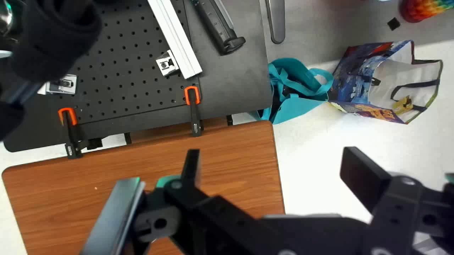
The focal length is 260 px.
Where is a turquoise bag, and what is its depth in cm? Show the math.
Pixel: (300, 94)
Edge pixels: (291, 118), (302, 64)
Size in pixels = √((302 - 291)² + (118 - 64)²) = 55 px
True size ≈ 22.3 cm
Depth = focal length × true size / size in pixels = 260 × 22.3 / 55 = 105.4 cm
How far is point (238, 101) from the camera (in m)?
0.57
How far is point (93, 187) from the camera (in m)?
0.57
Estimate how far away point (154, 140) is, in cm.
56.9
